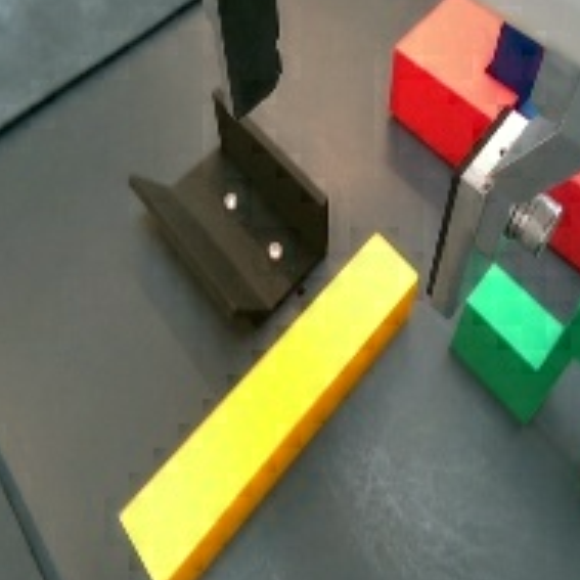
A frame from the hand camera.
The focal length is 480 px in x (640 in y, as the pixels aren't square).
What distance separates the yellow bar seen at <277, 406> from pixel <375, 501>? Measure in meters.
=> 0.074
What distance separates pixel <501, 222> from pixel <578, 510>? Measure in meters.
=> 0.230
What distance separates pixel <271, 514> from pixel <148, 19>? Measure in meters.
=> 0.377
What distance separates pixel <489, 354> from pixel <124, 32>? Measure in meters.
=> 0.397
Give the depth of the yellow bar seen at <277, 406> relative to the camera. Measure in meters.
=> 0.274
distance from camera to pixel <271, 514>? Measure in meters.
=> 0.285
